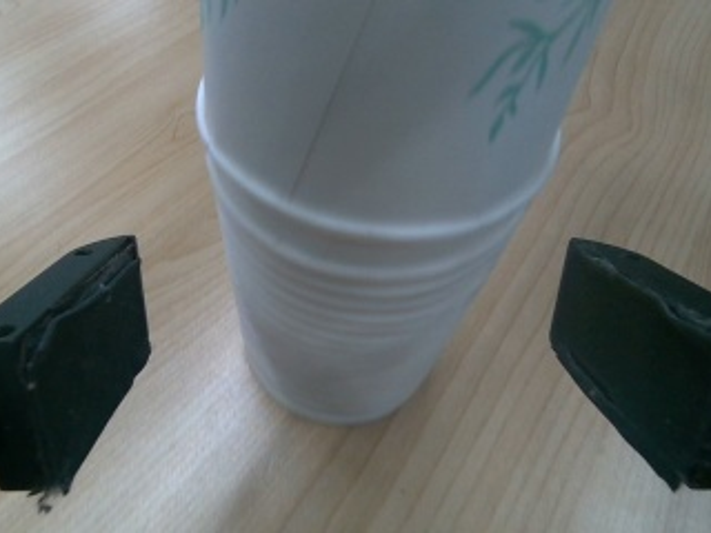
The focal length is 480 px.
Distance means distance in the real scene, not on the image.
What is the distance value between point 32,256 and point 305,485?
147mm

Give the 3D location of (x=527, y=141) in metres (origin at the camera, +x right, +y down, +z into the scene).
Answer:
(0.027, -0.020, 0.080)

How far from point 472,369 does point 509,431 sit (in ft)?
0.082

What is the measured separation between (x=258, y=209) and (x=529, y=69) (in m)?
0.050

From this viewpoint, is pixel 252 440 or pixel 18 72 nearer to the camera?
pixel 252 440

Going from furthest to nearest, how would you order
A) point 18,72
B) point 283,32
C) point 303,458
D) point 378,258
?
point 18,72
point 303,458
point 378,258
point 283,32

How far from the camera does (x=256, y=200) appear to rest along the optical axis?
0.088 metres

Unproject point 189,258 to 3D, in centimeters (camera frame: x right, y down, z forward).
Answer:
(-7.1, -0.3, 20.1)

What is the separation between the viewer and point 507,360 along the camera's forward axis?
7.52 inches

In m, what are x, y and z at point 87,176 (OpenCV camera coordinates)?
(-0.127, -0.043, 0.219)

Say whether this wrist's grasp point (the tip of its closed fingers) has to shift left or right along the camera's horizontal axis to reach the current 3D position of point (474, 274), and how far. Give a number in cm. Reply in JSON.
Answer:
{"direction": "right", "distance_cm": 2.4}

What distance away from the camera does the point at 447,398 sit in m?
0.180

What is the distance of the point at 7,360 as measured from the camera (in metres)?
0.061

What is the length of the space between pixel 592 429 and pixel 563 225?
0.095 m

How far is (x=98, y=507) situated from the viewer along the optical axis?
0.147 meters

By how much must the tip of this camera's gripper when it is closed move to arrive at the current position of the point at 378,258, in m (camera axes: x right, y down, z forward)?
(0.003, -0.009, -0.025)

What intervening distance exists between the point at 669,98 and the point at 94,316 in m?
0.333

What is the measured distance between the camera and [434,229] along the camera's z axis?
8.5 centimetres

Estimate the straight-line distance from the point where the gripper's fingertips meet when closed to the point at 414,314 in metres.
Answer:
0.014

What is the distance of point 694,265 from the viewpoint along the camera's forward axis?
0.227 m

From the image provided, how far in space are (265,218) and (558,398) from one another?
14.5 centimetres

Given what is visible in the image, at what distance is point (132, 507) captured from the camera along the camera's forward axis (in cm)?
14.8

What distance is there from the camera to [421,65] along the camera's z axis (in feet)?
0.200

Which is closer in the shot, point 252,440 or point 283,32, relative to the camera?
point 283,32

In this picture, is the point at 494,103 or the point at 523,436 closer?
the point at 494,103

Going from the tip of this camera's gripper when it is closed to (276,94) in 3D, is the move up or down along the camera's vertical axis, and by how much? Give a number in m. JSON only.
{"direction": "up", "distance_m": 0.033}

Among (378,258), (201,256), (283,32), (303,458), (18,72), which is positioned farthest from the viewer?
(18,72)
